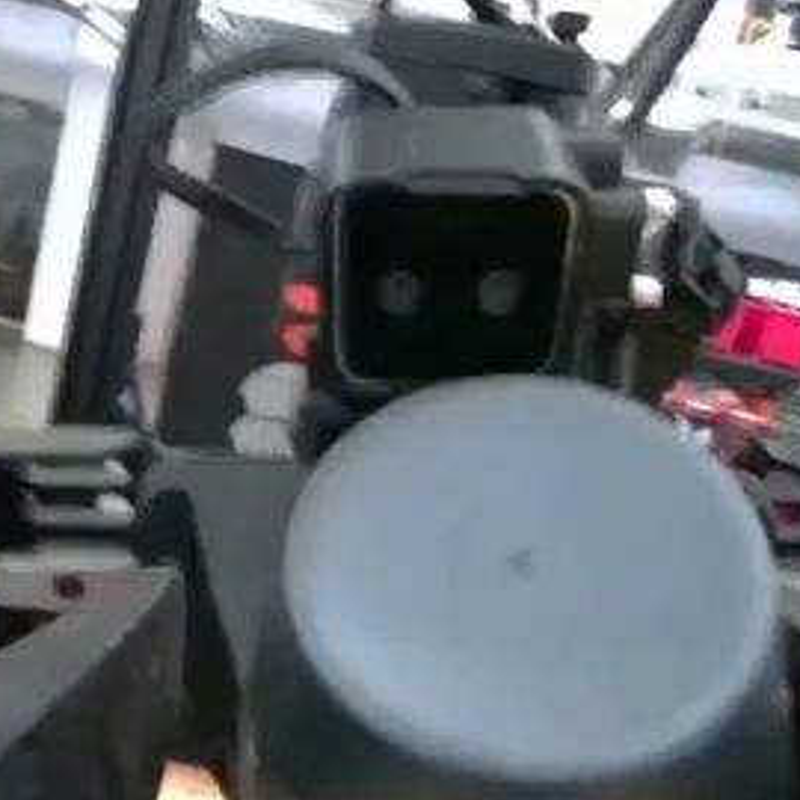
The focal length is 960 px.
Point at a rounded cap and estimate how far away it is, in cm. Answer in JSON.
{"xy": [520, 614], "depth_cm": 7.2}
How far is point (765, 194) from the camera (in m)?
4.267
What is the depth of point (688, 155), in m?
4.278
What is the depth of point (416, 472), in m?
0.078
